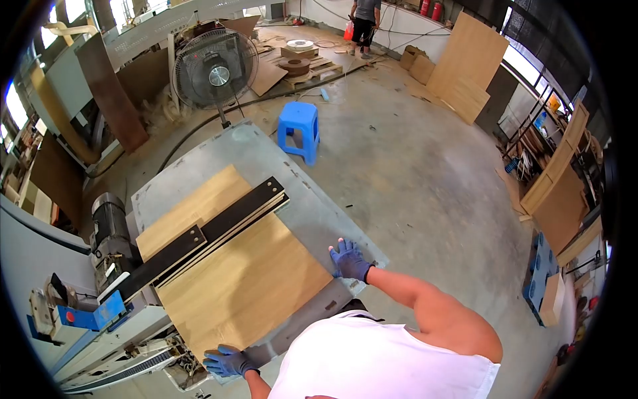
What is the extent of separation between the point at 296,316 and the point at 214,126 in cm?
188.7

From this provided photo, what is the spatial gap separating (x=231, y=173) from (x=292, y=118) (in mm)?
817

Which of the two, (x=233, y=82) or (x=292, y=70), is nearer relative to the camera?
(x=233, y=82)

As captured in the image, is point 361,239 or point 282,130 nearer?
point 361,239

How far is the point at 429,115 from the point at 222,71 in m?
2.598

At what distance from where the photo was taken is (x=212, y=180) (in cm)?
81.3

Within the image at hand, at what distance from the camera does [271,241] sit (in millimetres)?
701

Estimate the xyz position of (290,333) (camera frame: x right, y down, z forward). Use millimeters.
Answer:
(-46, 456, 560)

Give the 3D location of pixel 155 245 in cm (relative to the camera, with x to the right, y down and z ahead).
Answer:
(-61.1, 20.8, 65.3)

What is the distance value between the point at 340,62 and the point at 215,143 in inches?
98.95

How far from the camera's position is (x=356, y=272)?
1.808ft

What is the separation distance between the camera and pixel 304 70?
2161 mm

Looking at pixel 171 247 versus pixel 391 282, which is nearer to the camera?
pixel 391 282

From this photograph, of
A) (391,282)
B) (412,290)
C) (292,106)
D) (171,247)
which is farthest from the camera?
(292,106)

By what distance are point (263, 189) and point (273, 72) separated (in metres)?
2.002

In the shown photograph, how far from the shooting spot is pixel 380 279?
0.486 m

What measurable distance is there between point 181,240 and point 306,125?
122.8 centimetres

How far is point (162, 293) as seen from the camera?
56.0cm

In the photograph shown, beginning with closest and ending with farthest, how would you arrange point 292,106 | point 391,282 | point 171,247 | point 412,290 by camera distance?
point 412,290, point 391,282, point 171,247, point 292,106

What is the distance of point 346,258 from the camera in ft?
1.998

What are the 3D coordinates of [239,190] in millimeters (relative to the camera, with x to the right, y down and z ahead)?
(-261, -16, 794)

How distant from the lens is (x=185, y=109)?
200.6 cm

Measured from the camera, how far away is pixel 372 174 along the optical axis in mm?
1841
